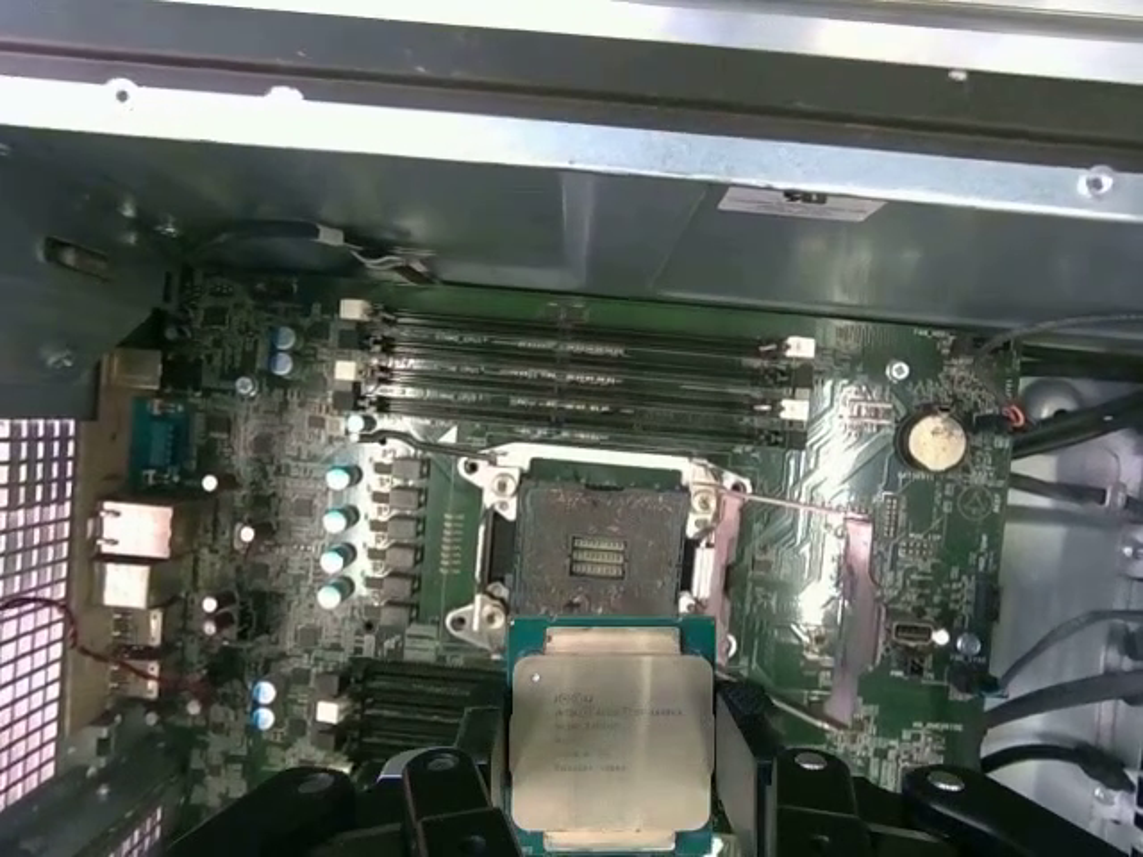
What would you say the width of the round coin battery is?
2.3 centimeters
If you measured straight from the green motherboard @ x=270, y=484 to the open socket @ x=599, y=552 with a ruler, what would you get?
12.0 centimeters
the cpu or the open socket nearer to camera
the cpu
